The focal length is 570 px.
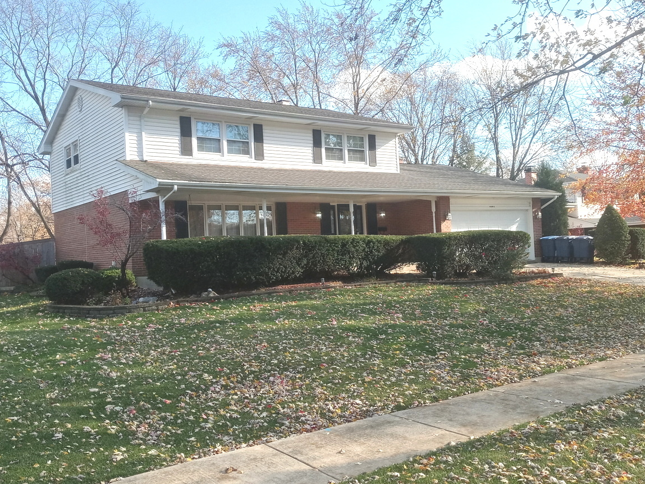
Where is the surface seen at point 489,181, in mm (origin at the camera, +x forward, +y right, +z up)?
(24797, 7190, 2603)

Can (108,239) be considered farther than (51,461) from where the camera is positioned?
Yes

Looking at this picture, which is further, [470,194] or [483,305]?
[470,194]

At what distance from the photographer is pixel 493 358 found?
8215mm

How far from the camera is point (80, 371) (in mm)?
7161

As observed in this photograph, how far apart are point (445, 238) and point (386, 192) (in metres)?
3.07

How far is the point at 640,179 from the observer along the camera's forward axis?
24409 millimetres

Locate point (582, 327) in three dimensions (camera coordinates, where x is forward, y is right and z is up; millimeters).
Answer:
(10502, 4698, -1536)

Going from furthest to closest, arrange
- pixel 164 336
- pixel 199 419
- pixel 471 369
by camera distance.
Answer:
1. pixel 164 336
2. pixel 471 369
3. pixel 199 419

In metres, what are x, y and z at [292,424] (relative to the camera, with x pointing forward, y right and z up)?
(5.58, -0.29, -1.77)

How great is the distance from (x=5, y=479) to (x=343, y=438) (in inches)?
106

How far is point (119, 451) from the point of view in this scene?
4.81 meters

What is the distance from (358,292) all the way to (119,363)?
7.11 m

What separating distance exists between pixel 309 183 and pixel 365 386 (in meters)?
11.2

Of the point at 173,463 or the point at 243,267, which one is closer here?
the point at 173,463

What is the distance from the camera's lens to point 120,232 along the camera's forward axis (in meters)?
14.6

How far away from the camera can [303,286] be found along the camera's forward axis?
14541 millimetres

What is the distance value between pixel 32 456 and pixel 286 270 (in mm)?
10276

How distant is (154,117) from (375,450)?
47.3ft

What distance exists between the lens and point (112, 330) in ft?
32.6

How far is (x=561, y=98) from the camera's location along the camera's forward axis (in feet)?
30.2

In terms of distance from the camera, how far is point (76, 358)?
25.7 ft

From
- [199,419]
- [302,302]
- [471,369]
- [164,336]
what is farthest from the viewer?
[302,302]
